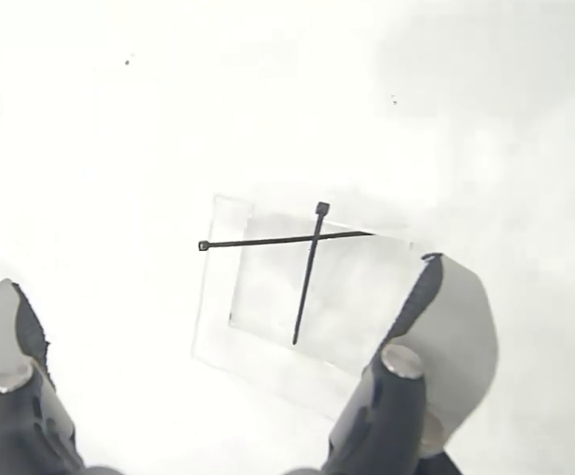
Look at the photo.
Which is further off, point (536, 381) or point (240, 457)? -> I'd go with point (240, 457).
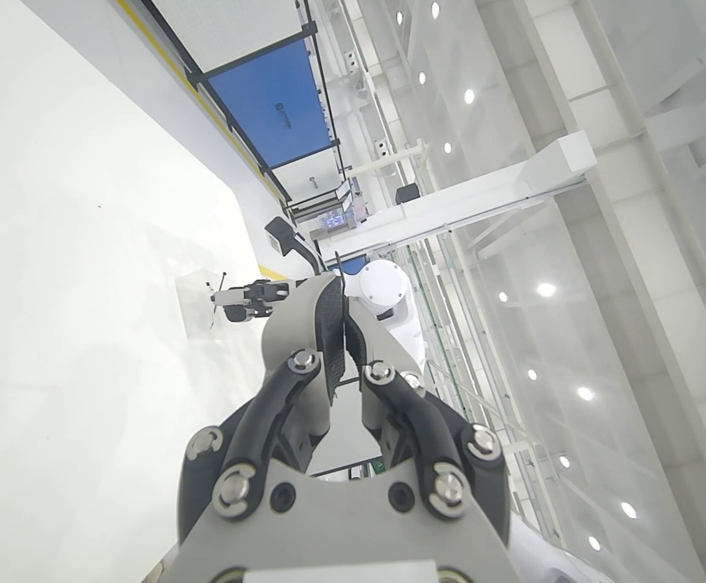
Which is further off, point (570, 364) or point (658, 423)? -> I'd go with point (570, 364).
